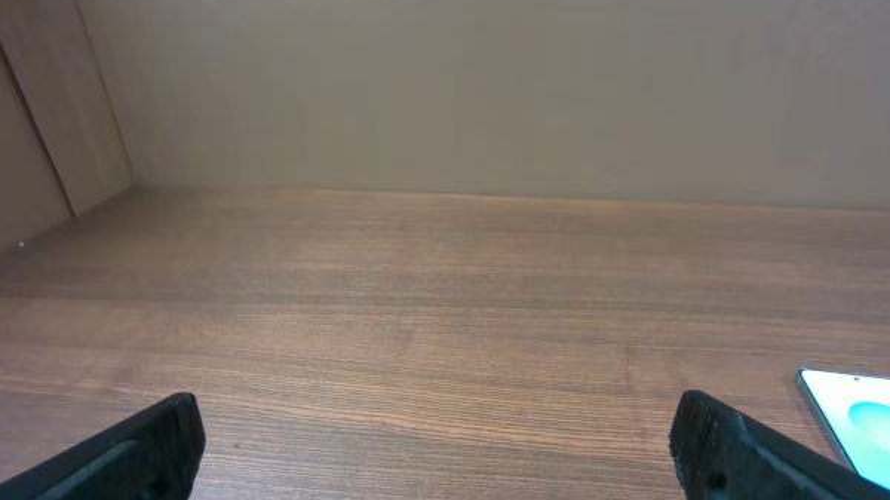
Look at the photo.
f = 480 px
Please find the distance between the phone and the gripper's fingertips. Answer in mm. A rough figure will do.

I'd put it at 355 mm.

